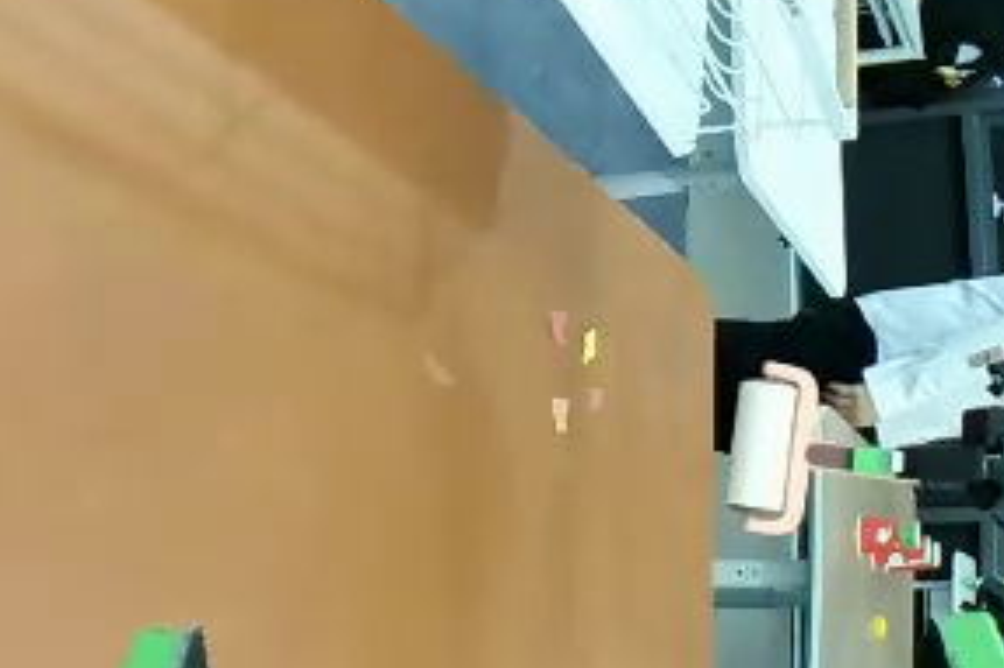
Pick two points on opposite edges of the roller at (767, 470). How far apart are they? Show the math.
Actual size ≈ 13.4 cm
Edges: (759, 533), (782, 363)
Apparent size = √((782 − 759)² + (533 − 363)²) = 172 px
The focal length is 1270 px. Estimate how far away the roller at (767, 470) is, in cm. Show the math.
Depth = focal length × actual size / apparent size = 1270 × 13.4 / 172 = 98.9 cm
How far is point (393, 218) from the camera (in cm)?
74.2
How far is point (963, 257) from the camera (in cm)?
366.3
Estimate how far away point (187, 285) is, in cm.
56.2
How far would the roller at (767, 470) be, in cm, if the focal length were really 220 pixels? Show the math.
Depth = focal length × actual size / apparent size = 220 × 13.4 / 172 = 17.1 cm
